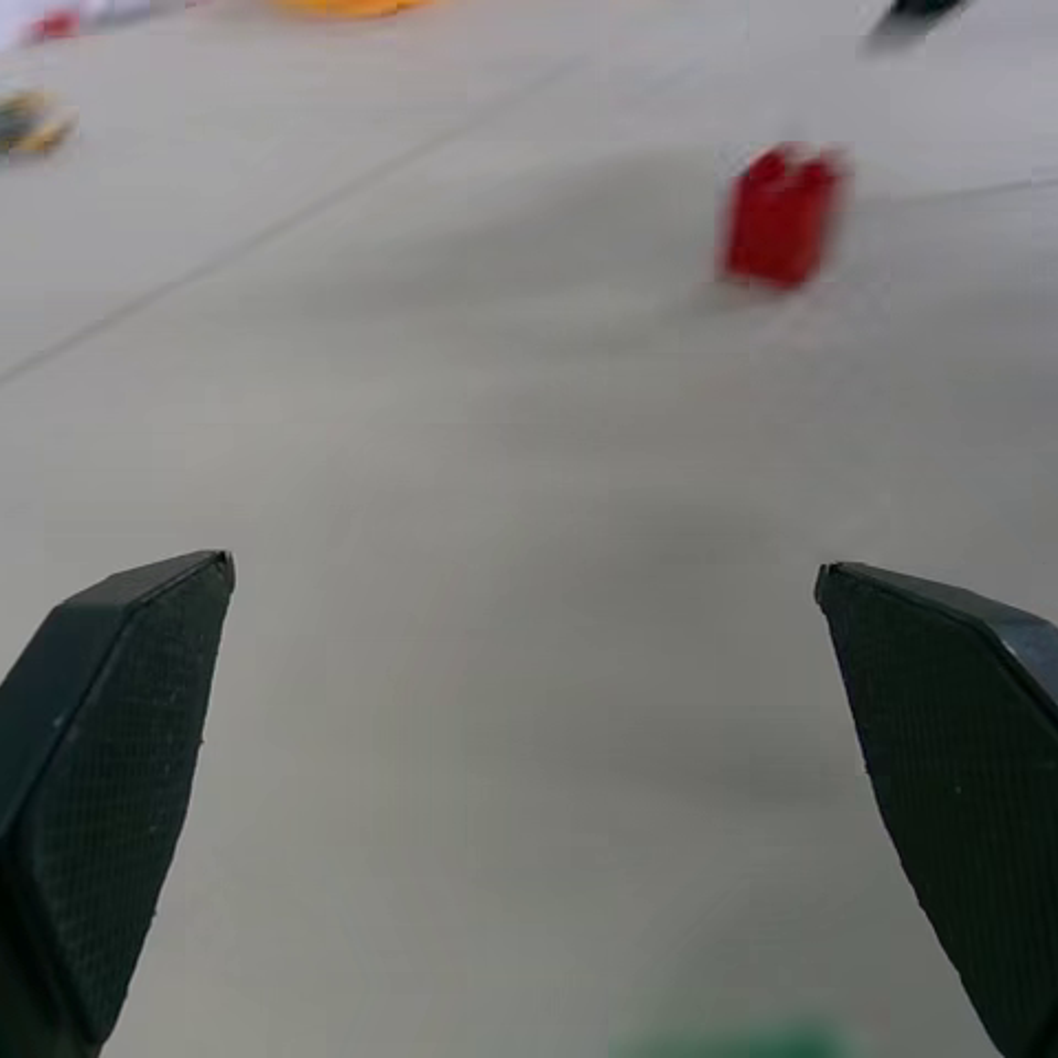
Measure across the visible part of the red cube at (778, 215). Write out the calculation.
Physical span ~ 3.7 cm
Endpoints: (730, 203), (833, 229)
Span in the image = sqrt((833 - 730)**2 + (229 - 203)**2) = 106 px
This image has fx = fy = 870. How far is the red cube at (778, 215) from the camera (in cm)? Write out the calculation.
Depth = focal length * physical span / span in the image = 870 * 3.7 / 106 = 30.4 cm
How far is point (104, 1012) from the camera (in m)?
0.067
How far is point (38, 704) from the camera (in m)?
0.063
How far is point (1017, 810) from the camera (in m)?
0.067
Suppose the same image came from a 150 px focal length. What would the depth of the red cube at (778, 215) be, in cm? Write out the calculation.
Depth = focal length * physical span / span in the image = 150 * 3.7 / 106 = 5.2 cm
